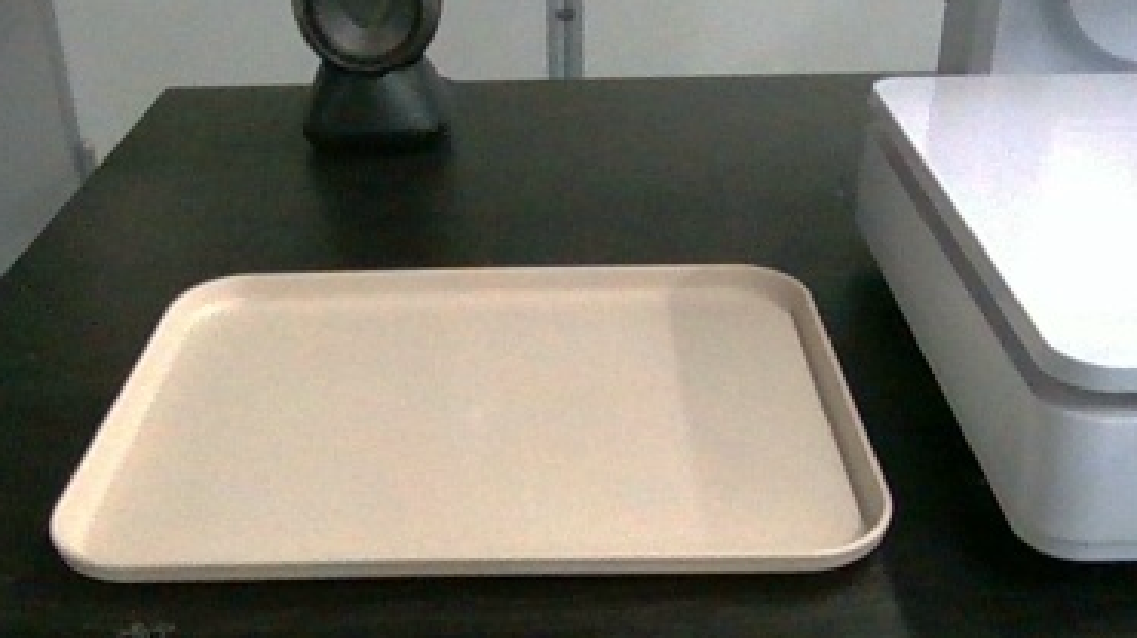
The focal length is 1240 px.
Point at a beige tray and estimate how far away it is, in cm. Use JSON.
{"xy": [540, 415], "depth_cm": 51.3}
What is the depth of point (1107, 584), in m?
0.412
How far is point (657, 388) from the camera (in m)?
0.525
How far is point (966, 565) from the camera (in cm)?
42.5
